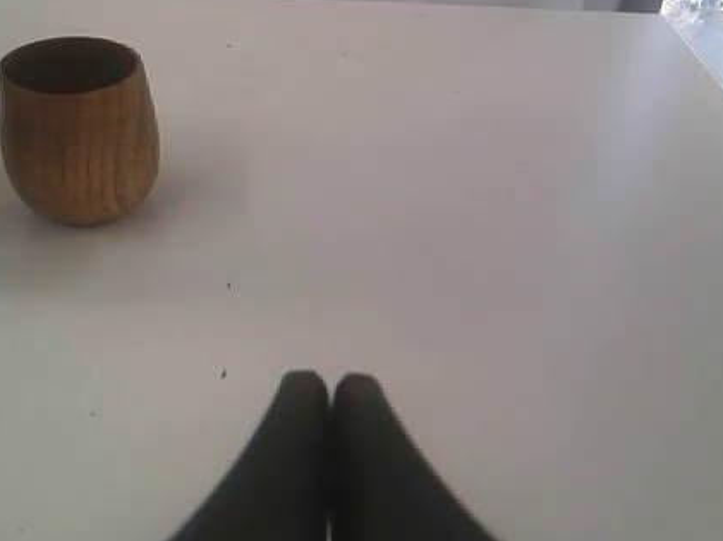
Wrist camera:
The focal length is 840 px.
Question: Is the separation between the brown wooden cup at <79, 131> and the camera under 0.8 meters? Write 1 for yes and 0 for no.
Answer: 1

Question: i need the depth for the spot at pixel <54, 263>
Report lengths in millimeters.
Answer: 421 millimeters

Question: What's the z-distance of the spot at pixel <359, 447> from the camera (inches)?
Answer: 4 inches

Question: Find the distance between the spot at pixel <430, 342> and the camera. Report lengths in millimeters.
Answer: 398 millimeters

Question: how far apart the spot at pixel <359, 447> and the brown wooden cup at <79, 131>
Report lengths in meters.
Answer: 0.35 meters

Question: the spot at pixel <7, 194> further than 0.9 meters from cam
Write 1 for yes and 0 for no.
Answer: 0

